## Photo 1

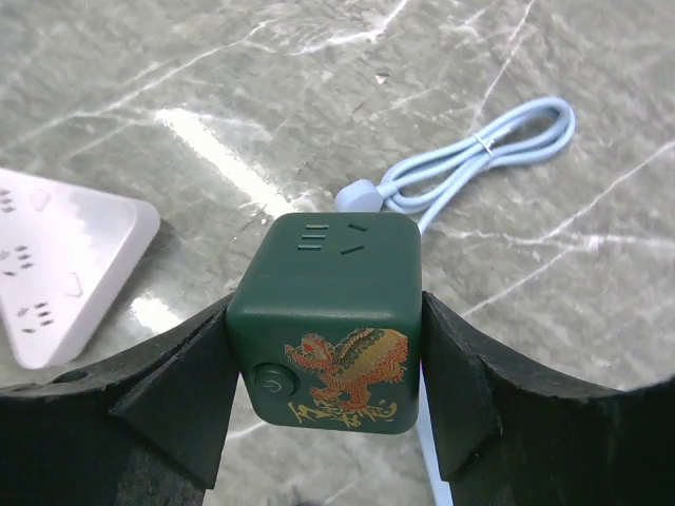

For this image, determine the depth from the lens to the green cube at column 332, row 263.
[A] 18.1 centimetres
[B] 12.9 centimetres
B
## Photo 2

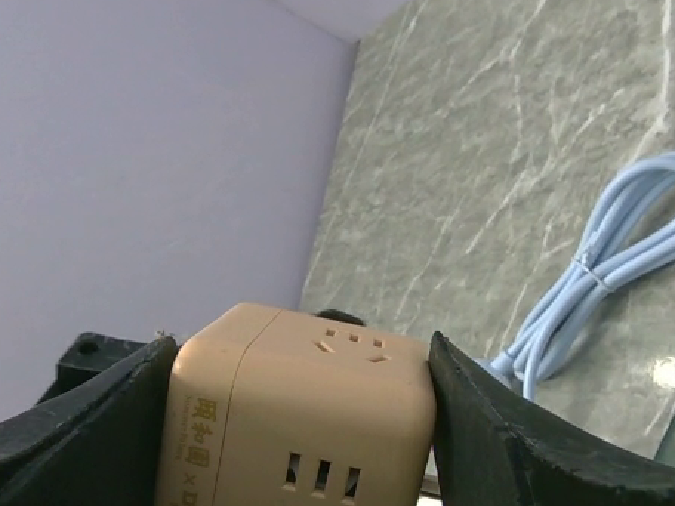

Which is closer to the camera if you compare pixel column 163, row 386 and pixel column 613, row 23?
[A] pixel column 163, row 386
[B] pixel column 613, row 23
A
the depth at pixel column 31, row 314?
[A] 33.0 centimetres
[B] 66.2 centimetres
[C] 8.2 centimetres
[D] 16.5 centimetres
B
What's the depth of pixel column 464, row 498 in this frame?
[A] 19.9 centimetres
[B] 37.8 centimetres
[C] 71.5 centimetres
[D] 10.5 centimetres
D
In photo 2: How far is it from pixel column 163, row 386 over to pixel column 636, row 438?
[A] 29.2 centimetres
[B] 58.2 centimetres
A
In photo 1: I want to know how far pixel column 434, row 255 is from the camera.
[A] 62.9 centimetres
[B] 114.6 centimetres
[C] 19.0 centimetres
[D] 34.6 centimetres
D
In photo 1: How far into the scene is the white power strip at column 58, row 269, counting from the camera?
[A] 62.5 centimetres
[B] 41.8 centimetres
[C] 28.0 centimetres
C
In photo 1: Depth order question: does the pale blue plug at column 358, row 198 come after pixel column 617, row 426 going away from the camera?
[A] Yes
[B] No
A
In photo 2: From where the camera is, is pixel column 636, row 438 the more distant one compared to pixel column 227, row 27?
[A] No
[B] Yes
A
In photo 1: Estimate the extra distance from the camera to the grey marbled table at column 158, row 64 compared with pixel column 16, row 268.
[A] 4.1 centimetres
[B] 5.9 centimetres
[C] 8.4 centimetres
B
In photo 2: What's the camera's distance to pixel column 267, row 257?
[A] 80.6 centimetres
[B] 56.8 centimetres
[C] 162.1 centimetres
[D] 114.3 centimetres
A
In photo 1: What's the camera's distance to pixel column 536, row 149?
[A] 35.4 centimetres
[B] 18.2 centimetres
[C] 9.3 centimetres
A
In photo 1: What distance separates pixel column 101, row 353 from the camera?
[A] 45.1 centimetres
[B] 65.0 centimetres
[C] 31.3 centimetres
C
